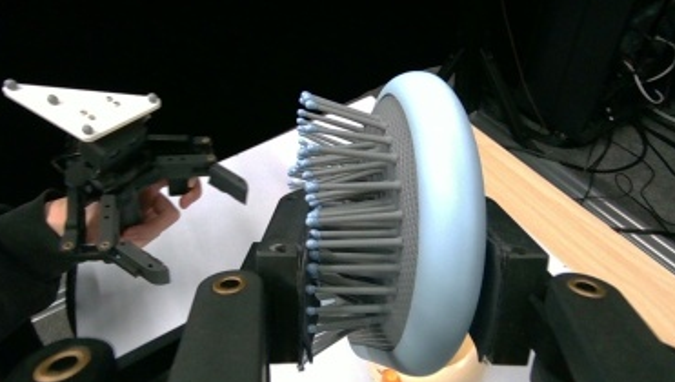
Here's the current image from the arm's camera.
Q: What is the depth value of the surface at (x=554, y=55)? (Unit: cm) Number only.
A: 129.6
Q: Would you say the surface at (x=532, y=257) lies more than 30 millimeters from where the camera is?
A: Yes.
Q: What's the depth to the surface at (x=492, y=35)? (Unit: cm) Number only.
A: 142.1
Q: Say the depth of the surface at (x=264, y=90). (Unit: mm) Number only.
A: 1090
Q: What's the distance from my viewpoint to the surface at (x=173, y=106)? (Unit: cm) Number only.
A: 97.8
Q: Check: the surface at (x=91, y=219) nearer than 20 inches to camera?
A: Yes.
